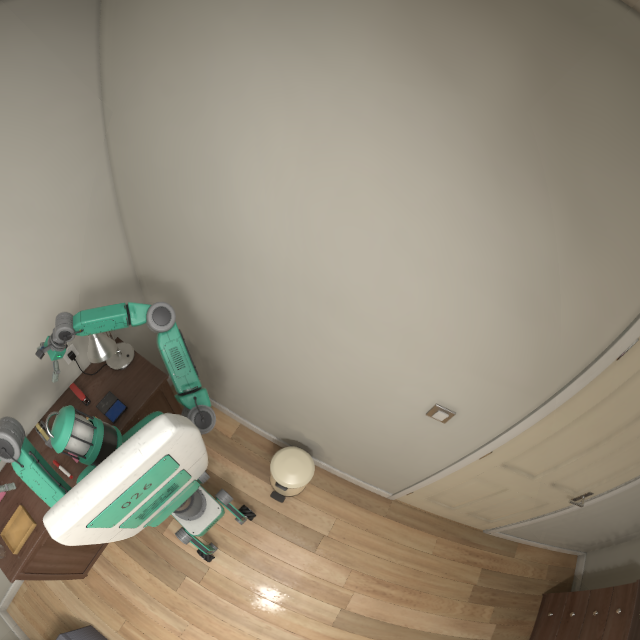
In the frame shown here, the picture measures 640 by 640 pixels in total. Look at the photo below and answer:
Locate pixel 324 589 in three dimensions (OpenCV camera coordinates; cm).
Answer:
(2.8, 165.3, 137.1)

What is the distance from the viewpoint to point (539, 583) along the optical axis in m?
1.335

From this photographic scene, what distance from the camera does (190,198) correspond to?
0.881 meters

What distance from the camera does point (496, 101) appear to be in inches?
15.23

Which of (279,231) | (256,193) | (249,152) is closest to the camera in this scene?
(249,152)

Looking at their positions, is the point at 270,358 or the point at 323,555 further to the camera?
the point at 323,555

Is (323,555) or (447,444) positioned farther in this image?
(323,555)

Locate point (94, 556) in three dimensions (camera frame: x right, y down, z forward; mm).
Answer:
(-1367, 1434, 1097)

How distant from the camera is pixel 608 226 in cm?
40.4

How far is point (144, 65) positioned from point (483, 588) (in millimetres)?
3285

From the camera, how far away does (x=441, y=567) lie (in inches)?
59.19

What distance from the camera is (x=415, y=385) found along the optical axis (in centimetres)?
97.7

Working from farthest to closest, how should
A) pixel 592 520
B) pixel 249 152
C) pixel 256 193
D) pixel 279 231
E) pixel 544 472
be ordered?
pixel 592 520 > pixel 544 472 > pixel 279 231 > pixel 256 193 > pixel 249 152

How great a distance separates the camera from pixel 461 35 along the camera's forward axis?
330mm

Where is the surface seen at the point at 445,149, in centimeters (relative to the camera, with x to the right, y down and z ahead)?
(24.3, -33.0, 49.6)

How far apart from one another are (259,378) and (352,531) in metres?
1.217

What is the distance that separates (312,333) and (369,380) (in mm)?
265

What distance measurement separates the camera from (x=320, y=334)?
1026 mm

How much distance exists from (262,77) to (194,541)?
1.940 m

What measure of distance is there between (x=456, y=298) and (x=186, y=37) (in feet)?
3.234

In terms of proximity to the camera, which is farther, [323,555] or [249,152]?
[323,555]

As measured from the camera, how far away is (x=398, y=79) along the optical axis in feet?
1.446

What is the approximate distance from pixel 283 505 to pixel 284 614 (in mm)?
753
